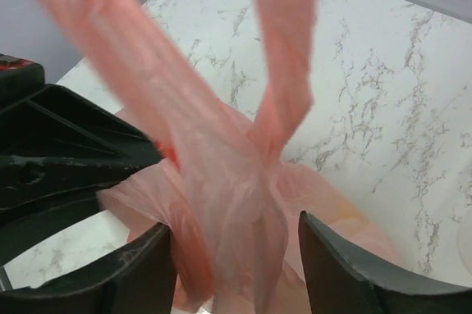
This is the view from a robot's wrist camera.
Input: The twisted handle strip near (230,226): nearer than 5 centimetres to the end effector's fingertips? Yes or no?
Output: yes
